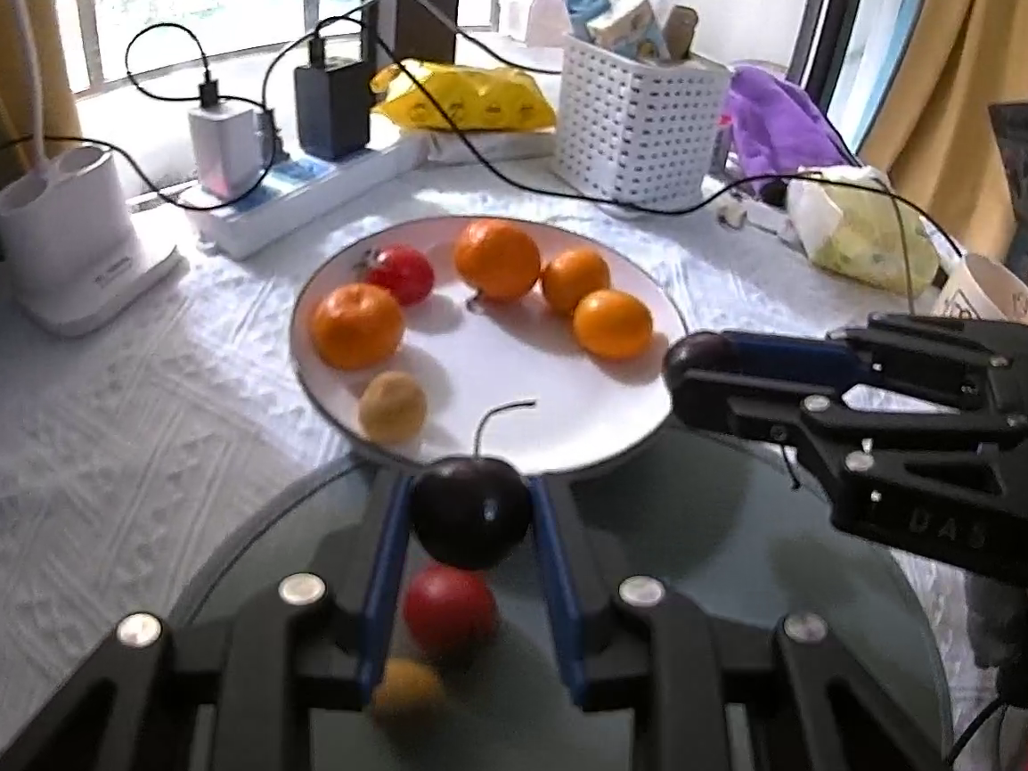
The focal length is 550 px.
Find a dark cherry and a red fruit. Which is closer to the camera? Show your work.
Dark cherry: pixel (471, 513), depth ≈ 11.1 cm
Red fruit: pixel (451, 611), depth ≈ 14.7 cm
Compare the depths: 11.1 < 14.7
Closer: dark cherry
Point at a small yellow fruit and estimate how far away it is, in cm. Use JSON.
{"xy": [409, 692], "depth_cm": 13.1}
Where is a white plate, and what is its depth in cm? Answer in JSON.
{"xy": [560, 420], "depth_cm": 22.6}
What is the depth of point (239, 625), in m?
0.068
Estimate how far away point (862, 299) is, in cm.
32.1
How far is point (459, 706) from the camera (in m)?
0.146
